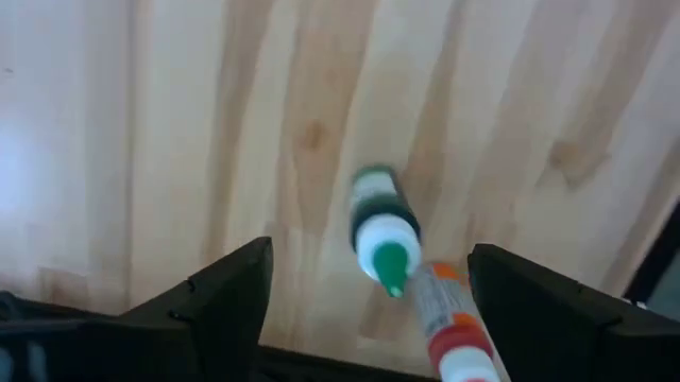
Q1. What is the remaining forward travel for the fingers to reach the green-tipped bottle at (379, 229) (centimetres)? Number only.
A1. 3.8

Q2. How far apart sideways are the gripper tips and the green-tipped bottle at (379, 229), and in what direction (centimetres)? Number only. Positive means right.
A2. 0.6

